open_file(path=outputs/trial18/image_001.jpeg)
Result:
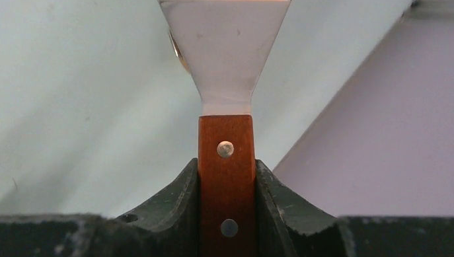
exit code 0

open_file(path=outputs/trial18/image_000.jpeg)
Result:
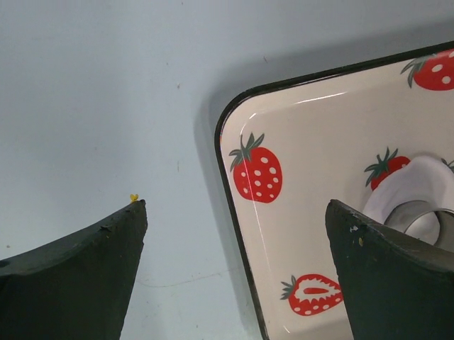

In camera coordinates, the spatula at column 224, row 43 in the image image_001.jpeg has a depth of 10.8 cm.
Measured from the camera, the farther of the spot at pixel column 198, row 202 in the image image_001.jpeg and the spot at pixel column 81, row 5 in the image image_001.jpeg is the spot at pixel column 81, row 5 in the image image_001.jpeg.
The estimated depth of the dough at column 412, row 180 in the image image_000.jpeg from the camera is 28.3 cm.
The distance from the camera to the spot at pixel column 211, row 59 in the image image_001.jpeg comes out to 11.3 cm.
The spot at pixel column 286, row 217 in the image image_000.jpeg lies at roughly 28.3 cm from the camera.
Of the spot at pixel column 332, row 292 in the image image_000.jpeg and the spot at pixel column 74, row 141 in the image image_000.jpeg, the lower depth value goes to the spot at pixel column 74, row 141 in the image image_000.jpeg.
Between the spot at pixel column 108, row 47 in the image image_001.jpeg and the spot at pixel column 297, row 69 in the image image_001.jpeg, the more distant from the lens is the spot at pixel column 297, row 69 in the image image_001.jpeg.
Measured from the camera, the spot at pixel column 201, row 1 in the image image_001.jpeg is 9.6 cm away.
